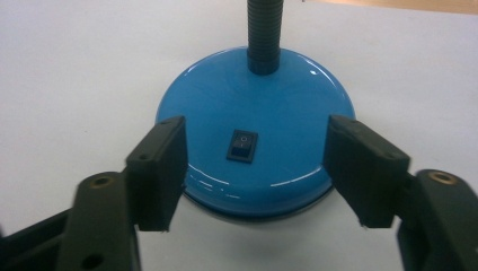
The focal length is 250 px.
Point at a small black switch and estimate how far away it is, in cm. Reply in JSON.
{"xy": [241, 147], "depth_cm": 14.8}
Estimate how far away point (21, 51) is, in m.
0.26
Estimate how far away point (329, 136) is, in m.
0.10
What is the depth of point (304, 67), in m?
0.19
